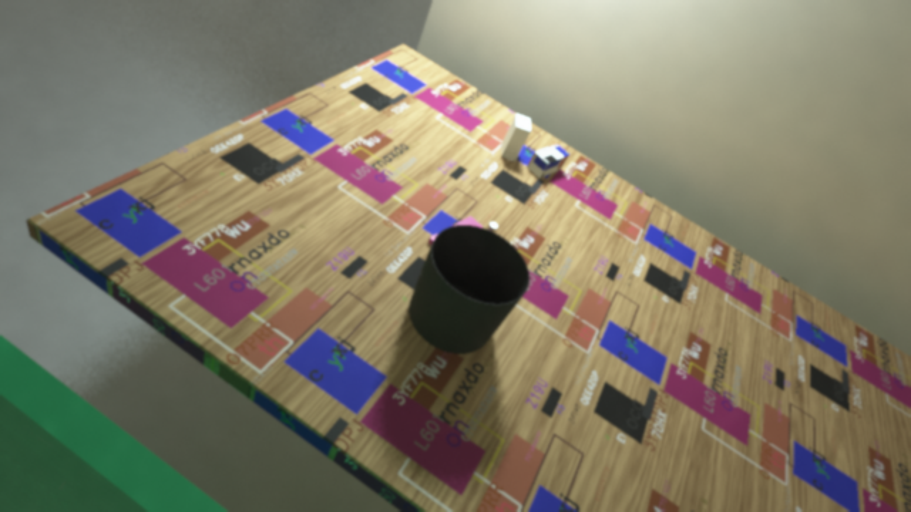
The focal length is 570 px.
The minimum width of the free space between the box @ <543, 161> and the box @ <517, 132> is 2.1 centimetres.
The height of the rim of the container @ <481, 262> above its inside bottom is 10.0 centimetres.
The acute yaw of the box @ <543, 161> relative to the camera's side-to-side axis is 45 deg.
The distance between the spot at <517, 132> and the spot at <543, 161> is 6.5 centimetres.
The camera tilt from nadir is 48 deg.
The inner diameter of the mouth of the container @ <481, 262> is 11.5 centimetres.
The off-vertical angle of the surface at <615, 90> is 0 deg.
